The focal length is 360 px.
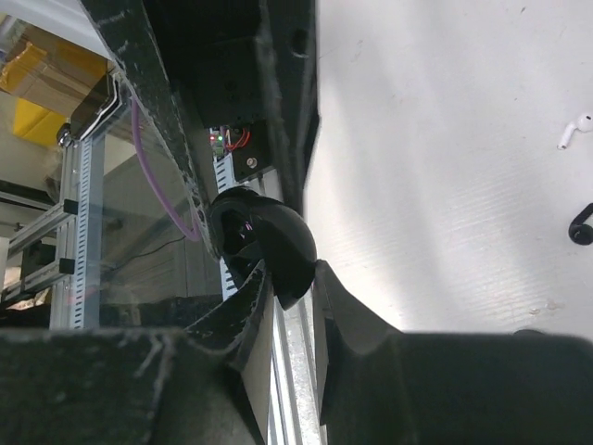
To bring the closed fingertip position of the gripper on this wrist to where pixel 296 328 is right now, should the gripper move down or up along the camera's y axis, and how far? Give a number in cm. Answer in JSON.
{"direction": "down", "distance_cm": 9.4}

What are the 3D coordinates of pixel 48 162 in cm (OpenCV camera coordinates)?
(-175.6, -43.9, 251.2)

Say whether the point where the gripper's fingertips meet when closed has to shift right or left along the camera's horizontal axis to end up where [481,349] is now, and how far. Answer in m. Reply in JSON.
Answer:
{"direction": "right", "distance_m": 0.018}

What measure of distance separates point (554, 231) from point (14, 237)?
3.373ft

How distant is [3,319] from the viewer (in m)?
0.813

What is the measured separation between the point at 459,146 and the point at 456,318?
15.7 cm

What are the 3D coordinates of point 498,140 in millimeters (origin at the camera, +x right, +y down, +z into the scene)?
(178, -75, 317)

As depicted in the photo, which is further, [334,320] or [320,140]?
[320,140]

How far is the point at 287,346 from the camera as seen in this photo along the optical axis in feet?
1.285

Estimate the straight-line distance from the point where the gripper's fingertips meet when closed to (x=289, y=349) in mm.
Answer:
267

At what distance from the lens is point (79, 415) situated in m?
0.029

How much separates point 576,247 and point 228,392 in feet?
1.019

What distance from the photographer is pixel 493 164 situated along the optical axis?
0.315 m

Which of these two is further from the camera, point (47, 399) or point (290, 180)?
point (290, 180)

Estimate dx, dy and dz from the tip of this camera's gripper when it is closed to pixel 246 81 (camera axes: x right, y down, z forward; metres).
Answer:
(-0.023, -0.087, 0.023)

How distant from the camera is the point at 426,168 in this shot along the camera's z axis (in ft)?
1.139

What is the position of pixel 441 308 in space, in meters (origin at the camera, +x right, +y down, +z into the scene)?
(0.125, 0.072, 0.313)

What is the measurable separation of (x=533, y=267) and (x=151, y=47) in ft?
0.985

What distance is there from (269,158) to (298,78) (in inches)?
12.70

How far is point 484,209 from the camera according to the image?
31.1 centimetres

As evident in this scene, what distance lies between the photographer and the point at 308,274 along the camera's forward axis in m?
0.132

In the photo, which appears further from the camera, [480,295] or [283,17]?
[480,295]

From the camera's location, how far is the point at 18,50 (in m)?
0.687

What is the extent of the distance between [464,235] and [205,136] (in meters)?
0.245

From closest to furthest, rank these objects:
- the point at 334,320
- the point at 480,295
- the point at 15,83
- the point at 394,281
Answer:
1. the point at 334,320
2. the point at 480,295
3. the point at 394,281
4. the point at 15,83

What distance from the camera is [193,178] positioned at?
0.145 m

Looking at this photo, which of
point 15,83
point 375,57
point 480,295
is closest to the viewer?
point 480,295
